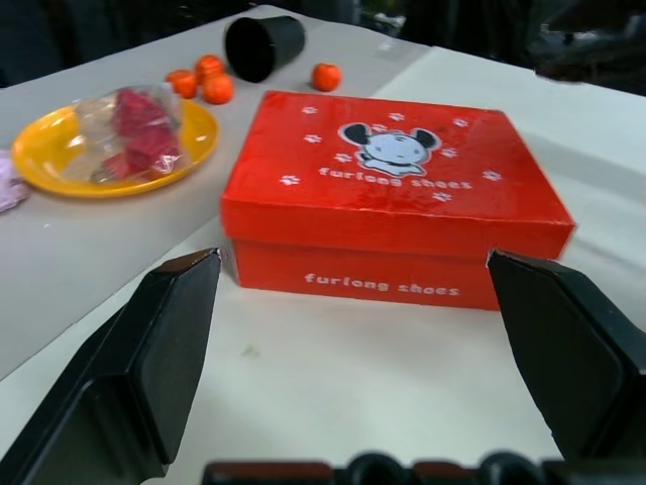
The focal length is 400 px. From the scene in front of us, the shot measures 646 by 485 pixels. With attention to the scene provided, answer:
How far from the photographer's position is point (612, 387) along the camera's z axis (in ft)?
0.20

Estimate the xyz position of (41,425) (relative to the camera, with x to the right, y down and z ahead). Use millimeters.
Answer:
(-38, 25, 54)

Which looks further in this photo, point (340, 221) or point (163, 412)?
point (340, 221)

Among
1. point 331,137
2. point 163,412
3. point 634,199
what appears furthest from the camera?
point 634,199

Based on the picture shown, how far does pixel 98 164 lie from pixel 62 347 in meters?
0.19

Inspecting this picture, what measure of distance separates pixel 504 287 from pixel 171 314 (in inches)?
2.93

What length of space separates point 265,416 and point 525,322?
0.18 meters

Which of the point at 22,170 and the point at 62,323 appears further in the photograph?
the point at 22,170

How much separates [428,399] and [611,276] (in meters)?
0.20

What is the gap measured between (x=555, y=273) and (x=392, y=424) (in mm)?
178

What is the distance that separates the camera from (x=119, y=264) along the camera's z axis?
11.97 inches

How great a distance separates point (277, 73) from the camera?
1.923 feet

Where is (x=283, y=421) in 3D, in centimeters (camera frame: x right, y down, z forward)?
(-2.3, 10.0, 22.4)

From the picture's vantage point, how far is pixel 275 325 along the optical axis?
271 millimetres

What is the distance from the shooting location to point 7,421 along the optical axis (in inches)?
8.48

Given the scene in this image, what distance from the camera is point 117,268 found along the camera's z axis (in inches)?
11.86

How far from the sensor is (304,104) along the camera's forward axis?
32.8 cm

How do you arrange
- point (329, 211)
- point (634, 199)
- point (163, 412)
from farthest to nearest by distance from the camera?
point (634, 199) > point (329, 211) > point (163, 412)

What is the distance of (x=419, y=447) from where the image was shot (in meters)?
0.22

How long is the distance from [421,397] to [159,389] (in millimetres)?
204

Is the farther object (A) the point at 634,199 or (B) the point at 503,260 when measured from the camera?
(A) the point at 634,199

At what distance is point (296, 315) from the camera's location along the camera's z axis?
0.28m

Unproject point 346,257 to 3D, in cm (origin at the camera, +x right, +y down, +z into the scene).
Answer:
(1.5, 0.8, 25.9)
